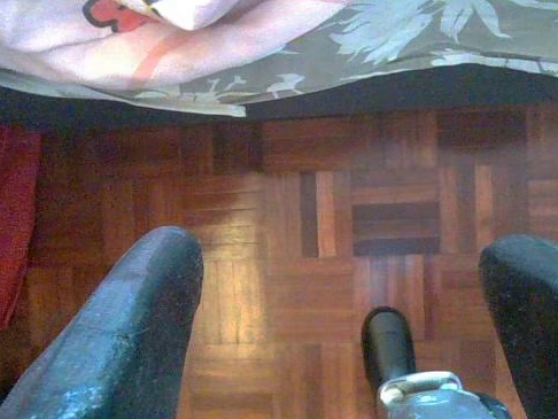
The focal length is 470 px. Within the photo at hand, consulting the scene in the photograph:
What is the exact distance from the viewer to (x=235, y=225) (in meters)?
0.706

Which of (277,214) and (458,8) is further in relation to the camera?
(277,214)

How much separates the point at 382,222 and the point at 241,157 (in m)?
0.232

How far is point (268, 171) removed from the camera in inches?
27.54

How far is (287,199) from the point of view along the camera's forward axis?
696mm

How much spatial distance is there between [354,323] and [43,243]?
501 millimetres

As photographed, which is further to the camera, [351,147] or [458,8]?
[351,147]

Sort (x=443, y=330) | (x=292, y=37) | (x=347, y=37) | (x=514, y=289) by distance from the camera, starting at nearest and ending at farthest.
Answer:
(x=514, y=289), (x=292, y=37), (x=347, y=37), (x=443, y=330)

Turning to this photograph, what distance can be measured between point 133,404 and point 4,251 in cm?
73.5

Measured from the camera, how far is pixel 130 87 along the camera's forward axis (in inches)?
13.73

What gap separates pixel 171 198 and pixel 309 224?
215 mm

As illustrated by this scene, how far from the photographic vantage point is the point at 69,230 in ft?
2.438

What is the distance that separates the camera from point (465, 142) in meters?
0.666

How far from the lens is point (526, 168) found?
0.658 meters

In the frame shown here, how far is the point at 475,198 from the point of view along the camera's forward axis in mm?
662

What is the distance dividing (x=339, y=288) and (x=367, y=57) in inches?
15.15

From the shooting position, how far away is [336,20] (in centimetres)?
33.2

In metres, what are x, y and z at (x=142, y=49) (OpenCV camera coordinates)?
(-0.089, -0.104, 0.313)

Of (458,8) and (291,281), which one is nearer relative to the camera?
(458,8)

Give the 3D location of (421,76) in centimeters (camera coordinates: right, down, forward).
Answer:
(14.1, -13.1, 45.4)

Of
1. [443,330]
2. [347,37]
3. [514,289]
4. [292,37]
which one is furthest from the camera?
[443,330]

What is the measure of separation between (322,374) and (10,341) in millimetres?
500

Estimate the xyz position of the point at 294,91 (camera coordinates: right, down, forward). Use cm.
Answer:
(1.5, -11.0, 43.8)
